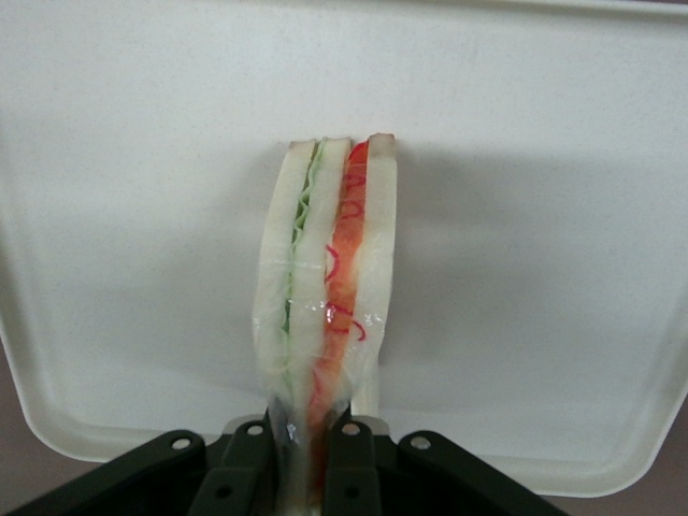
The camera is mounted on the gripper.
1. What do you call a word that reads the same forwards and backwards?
A palindrome
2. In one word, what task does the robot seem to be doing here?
Grasping
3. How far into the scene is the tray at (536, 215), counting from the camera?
about 8.0 inches
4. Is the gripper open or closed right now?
Closed around an item
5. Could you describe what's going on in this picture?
A black gripper is holding a wrapped sandwich with layers of white bread, a green filling and a reddish-orange filling. Beneath it is a pale, shallow tray with rounded corners, resting on a brownish surface.
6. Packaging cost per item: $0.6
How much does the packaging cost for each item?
The packaging costs $0.6 per item.
